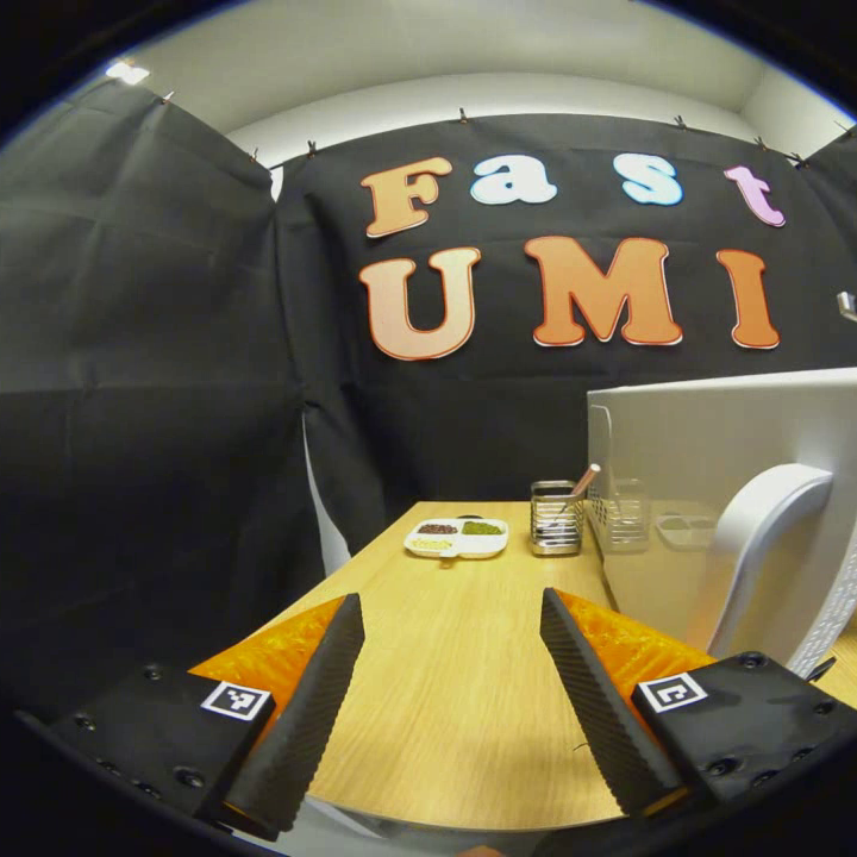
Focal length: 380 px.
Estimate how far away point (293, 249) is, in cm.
95.3
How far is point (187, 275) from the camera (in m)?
0.62
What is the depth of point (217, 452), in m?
0.68
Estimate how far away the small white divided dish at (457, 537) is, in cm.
61.3
